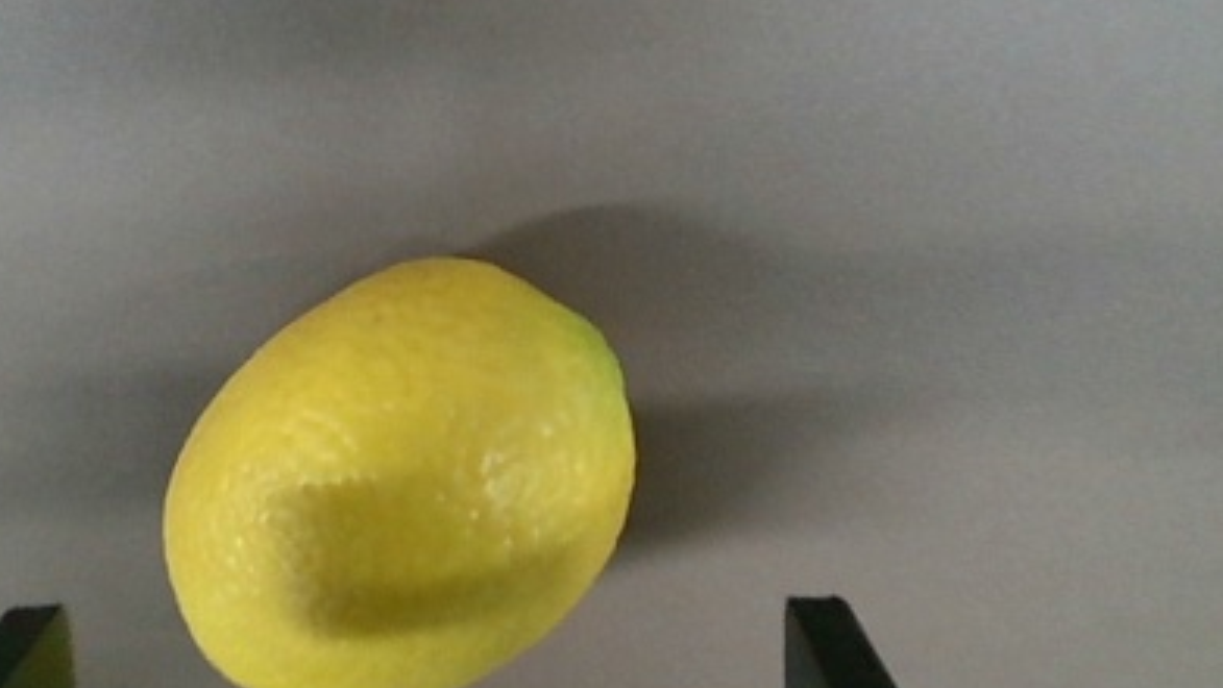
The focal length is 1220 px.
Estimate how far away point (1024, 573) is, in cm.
22.4
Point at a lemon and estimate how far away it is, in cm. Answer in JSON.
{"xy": [395, 501], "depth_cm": 16.9}
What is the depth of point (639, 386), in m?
0.224
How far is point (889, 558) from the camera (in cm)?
22.6
